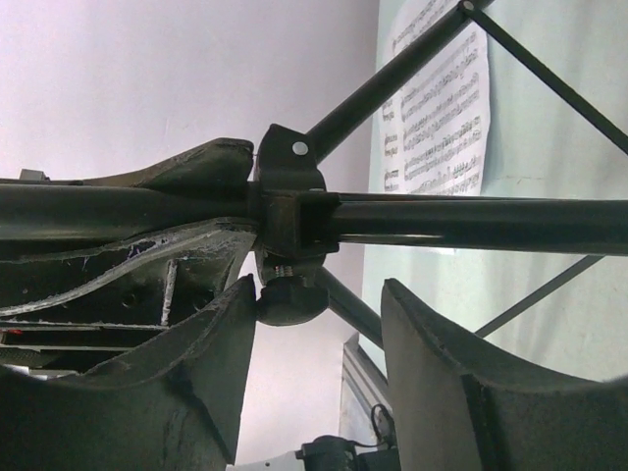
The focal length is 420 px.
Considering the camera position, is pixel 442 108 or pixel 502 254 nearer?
pixel 502 254

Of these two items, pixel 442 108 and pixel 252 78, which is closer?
pixel 442 108

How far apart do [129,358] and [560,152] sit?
32.9cm

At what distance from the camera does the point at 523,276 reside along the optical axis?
1.145 feet

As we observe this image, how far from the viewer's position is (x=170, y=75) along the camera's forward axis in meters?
0.675

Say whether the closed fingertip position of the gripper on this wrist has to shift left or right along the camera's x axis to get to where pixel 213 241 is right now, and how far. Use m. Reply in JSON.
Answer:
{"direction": "left", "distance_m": 0.034}

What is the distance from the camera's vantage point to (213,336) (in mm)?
92

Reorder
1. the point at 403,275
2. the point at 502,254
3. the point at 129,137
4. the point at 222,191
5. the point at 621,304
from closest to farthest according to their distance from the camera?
the point at 222,191, the point at 621,304, the point at 502,254, the point at 403,275, the point at 129,137

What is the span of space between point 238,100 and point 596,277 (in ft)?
1.928

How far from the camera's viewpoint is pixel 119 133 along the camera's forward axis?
2.205ft

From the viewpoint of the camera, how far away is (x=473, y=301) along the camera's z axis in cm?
41.7

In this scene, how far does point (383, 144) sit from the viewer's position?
25.05 inches

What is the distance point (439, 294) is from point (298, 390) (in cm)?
45.7

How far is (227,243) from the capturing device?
140 mm

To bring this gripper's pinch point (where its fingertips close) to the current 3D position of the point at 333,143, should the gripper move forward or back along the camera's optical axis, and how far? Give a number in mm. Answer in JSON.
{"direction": "forward", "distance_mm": 25}

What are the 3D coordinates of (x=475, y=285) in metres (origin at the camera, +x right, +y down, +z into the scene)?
(0.160, 0.049, 0.415)

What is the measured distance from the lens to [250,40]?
2.279 feet

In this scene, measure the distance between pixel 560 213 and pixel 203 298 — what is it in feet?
0.468

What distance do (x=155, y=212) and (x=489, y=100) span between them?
349mm

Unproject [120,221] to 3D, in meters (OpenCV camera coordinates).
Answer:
(-0.064, -0.005, 0.140)

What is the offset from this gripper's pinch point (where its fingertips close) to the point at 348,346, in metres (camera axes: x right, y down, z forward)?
(0.066, 0.196, 0.660)

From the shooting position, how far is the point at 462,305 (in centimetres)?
43.8

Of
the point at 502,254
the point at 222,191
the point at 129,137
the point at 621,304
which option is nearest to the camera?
the point at 222,191

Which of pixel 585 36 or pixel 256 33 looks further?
pixel 256 33

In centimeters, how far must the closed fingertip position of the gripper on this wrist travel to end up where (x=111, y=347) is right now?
10.2

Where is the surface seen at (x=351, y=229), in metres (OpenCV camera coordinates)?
(0.012, -0.002, 0.135)

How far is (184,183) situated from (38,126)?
2.105 ft
